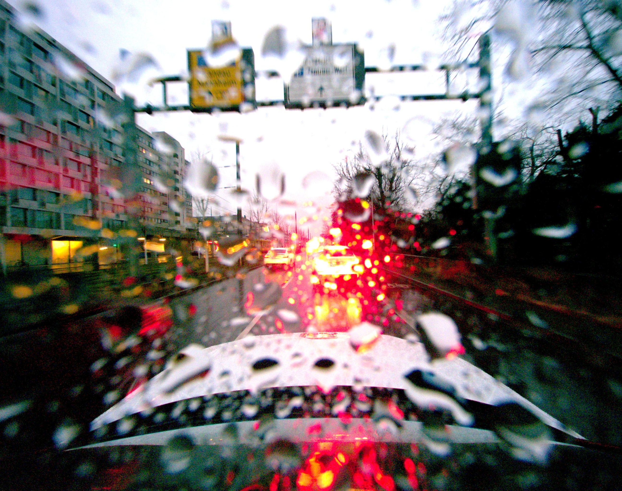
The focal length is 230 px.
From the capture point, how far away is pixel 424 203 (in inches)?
662

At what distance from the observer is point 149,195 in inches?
2663

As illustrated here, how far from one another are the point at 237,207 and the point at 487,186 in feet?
49.1

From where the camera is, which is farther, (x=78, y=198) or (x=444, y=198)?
(x=78, y=198)

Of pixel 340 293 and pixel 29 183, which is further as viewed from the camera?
pixel 29 183

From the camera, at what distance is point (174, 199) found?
251 feet

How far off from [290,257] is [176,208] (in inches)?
2993

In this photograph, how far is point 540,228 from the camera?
37.5ft

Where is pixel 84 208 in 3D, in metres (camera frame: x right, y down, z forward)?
(-37.17, -5.69, 37.45)

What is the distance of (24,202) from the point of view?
1169 inches

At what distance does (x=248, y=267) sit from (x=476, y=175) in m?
12.9

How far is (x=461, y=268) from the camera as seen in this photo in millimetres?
7683

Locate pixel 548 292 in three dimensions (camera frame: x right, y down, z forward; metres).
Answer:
(4.74, 0.96, 4.72)

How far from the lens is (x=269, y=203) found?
72.3 ft

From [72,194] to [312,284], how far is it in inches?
1850

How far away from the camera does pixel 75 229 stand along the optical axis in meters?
35.9

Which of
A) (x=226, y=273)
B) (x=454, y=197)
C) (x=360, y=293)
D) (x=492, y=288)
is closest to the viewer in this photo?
(x=492, y=288)

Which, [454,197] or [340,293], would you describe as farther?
[454,197]

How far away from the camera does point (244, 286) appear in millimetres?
8681

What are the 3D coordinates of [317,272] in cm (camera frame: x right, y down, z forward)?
(6, 99, 827)

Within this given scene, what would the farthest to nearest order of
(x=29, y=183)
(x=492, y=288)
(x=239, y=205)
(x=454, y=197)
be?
(x=29, y=183) → (x=239, y=205) → (x=454, y=197) → (x=492, y=288)

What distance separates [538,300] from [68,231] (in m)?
51.6

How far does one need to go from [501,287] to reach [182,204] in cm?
9063
